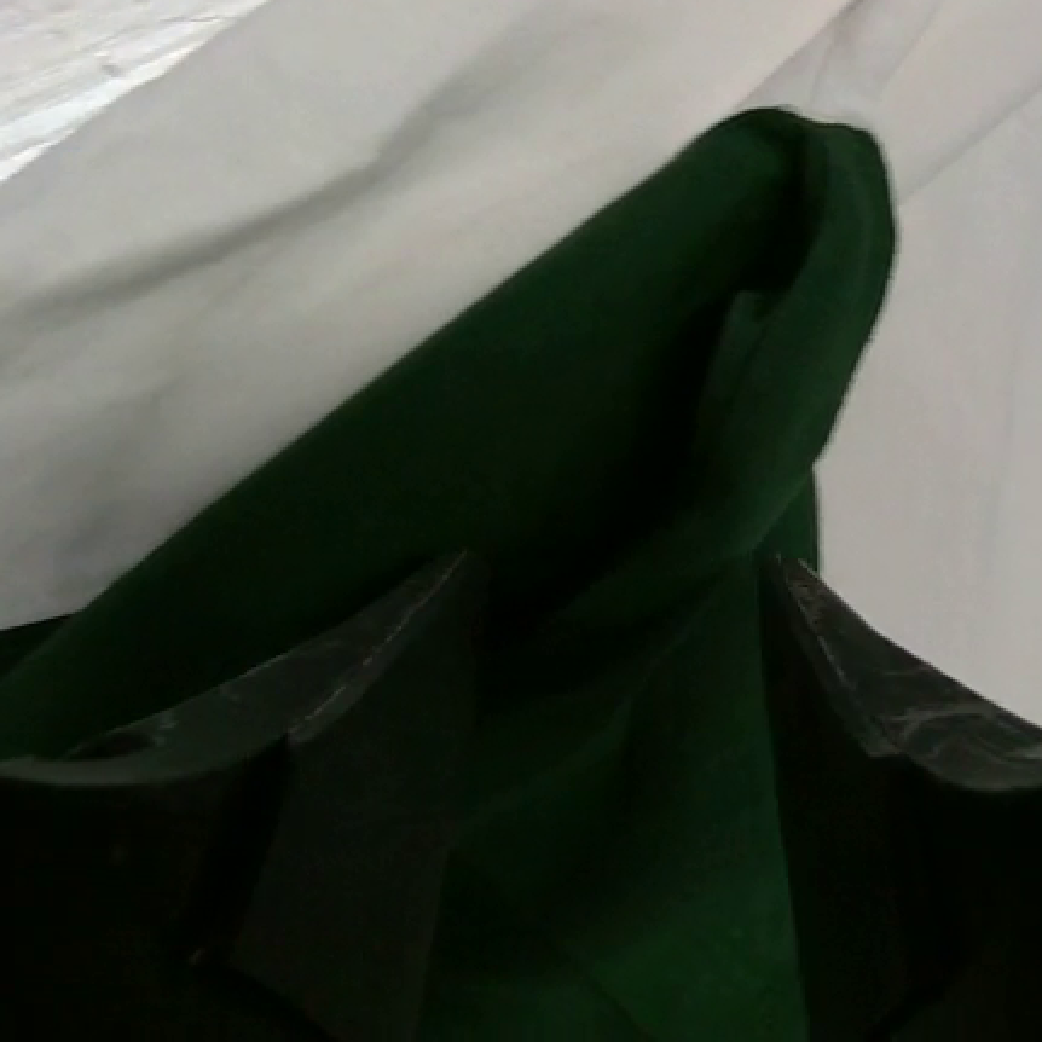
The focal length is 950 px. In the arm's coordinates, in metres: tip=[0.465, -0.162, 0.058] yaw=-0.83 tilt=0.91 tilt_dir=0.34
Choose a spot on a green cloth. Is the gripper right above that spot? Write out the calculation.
Green cloth: pixel (610, 431)
Spot straight below the gripper: (567, 556)
Error right in the picture ≈ 0.008 m
Error up in the picture ≈ 0.022 m
Picture right, in the arm's axes = (cos(yaw), sin(yaw)) = (cos(-0.83), sin(-0.83)) = (0.675, -0.738)
Picture up, in the arm's axes = (-sin(yaw), cos(yaw)) = (0.738, 0.675)
Move = error right × picture right + error up × picture up = 0.008 × (0.675, -0.738) + 0.022 × (0.738, 0.675) = (0.022, 0.009) m
New position = tip + move = (0.465, -0.162) + (0.022, 0.009) = (0.487, -0.153) m
Distance to move = √(0.022² + 0.009²) = 0.024 m
Lined up (within 0.02 m)? 0.024 ≥ 0.02, so no
